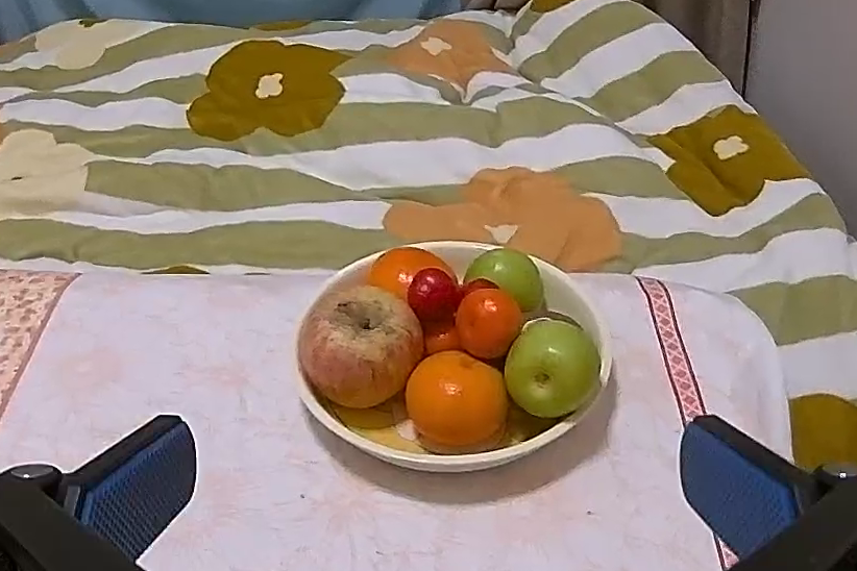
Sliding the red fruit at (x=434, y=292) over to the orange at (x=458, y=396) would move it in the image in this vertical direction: down.
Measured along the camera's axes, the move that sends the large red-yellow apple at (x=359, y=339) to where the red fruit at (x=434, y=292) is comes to 0.04 m right, 0.02 m up and 0.03 m forward.
